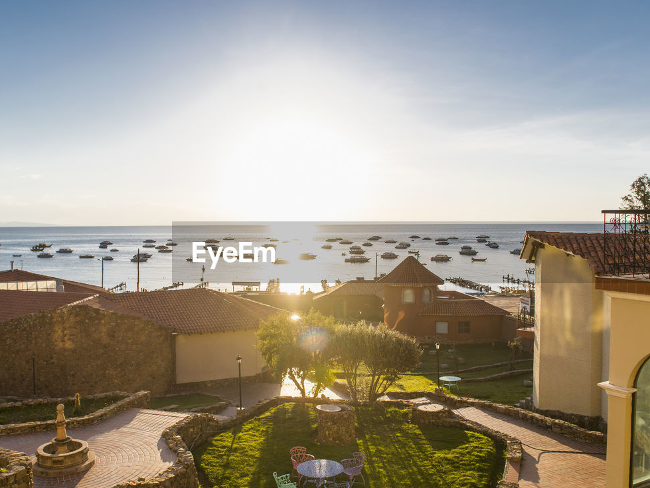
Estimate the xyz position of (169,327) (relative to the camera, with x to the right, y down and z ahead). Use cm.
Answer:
(-850, 457, 2678)

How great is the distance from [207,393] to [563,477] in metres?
17.4

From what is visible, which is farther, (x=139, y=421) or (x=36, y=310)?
(x=36, y=310)

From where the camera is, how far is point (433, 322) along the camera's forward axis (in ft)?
138

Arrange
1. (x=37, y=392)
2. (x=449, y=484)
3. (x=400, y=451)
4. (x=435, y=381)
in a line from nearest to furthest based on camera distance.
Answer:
(x=449, y=484) → (x=400, y=451) → (x=37, y=392) → (x=435, y=381)

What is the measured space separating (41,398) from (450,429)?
18055mm

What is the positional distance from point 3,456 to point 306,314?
14.8 m

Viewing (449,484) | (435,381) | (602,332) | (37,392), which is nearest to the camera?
(449,484)

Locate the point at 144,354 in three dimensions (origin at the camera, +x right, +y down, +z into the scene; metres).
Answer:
(-9.54, 5.82, 25.79)

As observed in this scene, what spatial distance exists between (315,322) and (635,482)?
15.7 m

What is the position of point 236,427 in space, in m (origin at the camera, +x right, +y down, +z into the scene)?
(-3.47, 7.11, 19.10)

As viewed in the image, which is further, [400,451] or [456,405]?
[456,405]

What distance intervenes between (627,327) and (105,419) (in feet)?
57.5

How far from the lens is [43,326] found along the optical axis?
2458 centimetres

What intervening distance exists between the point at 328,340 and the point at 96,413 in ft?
32.9

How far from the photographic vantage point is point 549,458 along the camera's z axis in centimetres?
1673

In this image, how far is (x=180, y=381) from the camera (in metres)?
27.2

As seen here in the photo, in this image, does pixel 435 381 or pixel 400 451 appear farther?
pixel 435 381

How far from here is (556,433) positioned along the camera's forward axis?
19.2 meters

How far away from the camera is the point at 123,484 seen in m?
12.3

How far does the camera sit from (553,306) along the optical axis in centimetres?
2194

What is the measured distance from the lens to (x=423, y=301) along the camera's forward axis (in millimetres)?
42508

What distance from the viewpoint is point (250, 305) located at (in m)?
32.4
